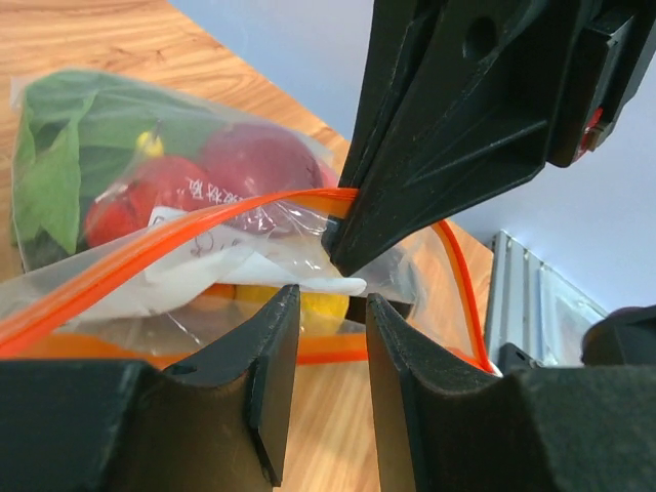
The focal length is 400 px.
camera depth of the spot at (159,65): 16 inches
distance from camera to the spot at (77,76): 9 inches
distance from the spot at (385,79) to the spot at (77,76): 8 inches
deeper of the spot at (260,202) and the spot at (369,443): The spot at (369,443)
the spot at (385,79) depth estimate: 4 inches
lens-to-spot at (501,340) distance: 15 inches
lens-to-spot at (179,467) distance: 2 inches
